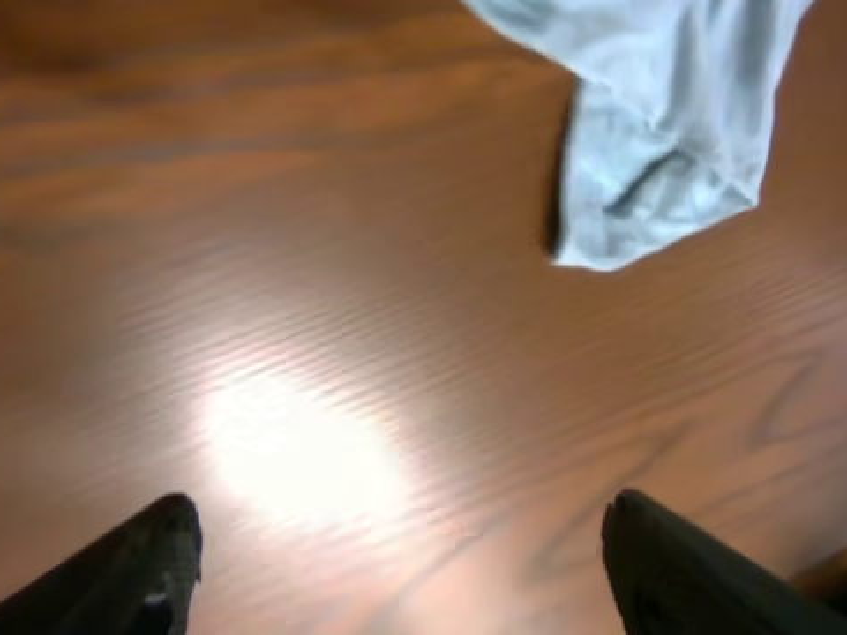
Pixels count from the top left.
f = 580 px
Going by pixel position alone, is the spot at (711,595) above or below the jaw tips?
below
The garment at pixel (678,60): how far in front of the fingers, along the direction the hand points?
16.3 cm
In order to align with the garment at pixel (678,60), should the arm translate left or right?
right
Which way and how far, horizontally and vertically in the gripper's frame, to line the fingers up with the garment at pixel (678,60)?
right 10.3 cm and up 6.5 cm
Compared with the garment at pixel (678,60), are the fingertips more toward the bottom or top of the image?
bottom
